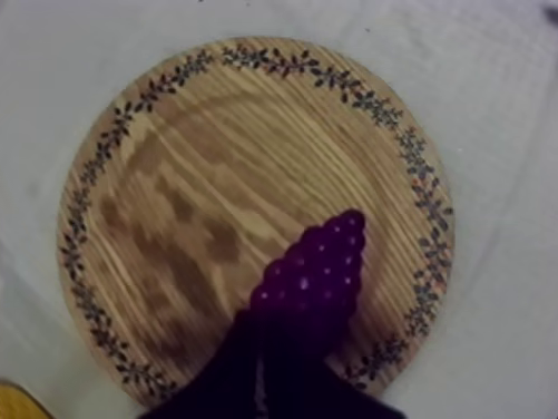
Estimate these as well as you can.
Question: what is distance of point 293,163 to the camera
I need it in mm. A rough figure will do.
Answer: 344 mm.

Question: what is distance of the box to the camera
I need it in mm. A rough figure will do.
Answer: I can't tell, because I don't see any box.

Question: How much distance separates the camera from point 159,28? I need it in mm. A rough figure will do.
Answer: 378 mm.

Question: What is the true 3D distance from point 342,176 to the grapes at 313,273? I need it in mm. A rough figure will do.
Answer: 79 mm.

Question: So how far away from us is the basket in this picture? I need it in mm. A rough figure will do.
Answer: I don't see any basket in this image.

